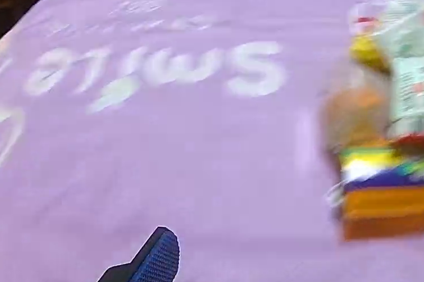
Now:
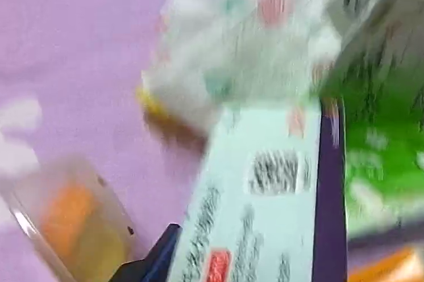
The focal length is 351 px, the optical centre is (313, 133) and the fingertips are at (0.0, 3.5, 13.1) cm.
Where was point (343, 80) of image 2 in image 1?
out of view
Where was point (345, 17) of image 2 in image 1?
out of view
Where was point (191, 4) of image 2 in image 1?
[396, 5]
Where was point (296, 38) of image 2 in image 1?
out of view
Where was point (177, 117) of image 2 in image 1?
[380, 55]
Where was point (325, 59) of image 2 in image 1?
out of view
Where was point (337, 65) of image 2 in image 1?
out of view
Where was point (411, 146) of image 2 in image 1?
out of view
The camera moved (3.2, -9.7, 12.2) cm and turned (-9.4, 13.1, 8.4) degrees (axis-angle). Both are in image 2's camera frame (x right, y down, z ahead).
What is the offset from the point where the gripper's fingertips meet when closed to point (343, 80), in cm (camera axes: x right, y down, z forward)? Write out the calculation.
Match in image 1: out of view, so can't triangulate
Depth by eye ≈ 13.0 cm
Right of the camera = (x − centre x) × depth / focal length = (343 − 313) × 13.0 / 351 = 1.1 cm
Down from the camera = (y − centre y) × depth / focal length = (80 − 133) × 13.0 / 351 = -2.0 cm
Offset = (right, down, depth) − fingertips = (1.1, -2.0, 13.0) − (0.0, 3.5, 13.1) = (1.1, -5.5, -0.1) cm
Is that point where the fingertips would close? no
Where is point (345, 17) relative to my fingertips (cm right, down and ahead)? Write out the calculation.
Match in image 1: out of view, so can't triangulate
Depth by eye ≈ 11.6 cm
Right of the camera ≈ 1.1 cm
Down from the camera ≈ -4.0 cm
Offset = (right, down, depth) − fingertips = (1.1, -4.0, 11.6) − (0.0, 3.5, 13.1) = (1.1, -7.5, -1.5) cm
Is that point where the fingertips would close? no
